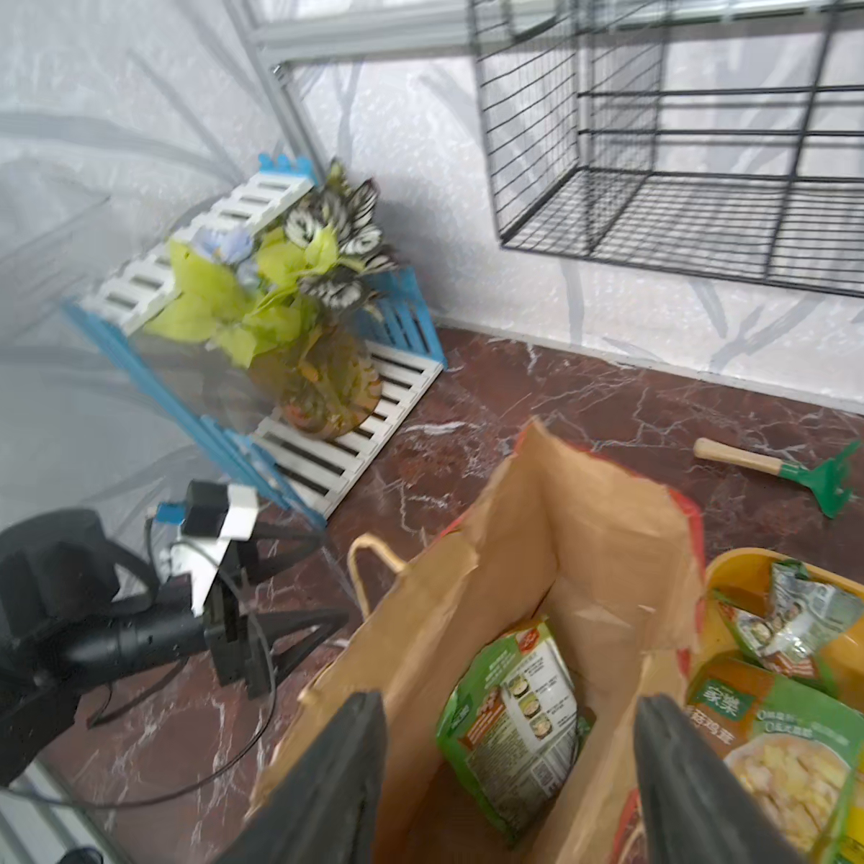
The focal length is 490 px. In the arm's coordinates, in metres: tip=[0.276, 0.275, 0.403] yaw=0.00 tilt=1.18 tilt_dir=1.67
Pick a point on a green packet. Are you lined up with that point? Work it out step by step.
Green packet: pixel (514, 727)
Where the gripper would land, going straight down: (618, 839)
Error right in the picture ≈ -0.067 m
Error up in the picture ≈ 0.060 m
Picture right, in the arm's axes = (cos(yaw), sin(yaw)) = (cos(0.00), sin(0.00)) = (1.000, 0.000)
Picture up, in the arm's axes = (-sin(yaw), cos(yaw)) = (0.000, 1.000)
Move = error right * picture right + error up * picture up = -0.067 * (1.000, 0.000) + 0.060 * (0.000, 1.000) = (-0.067, 0.060) m
Goal = tip + move = (0.276, 0.275) + (-0.067, 0.060) = (0.209, 0.335) m
Distance to move = sqrt((-0.067)^2 + 0.060^2) = 0.090 m
Lined up (within 0.02 m)? 0.090 >= 0.02, so no
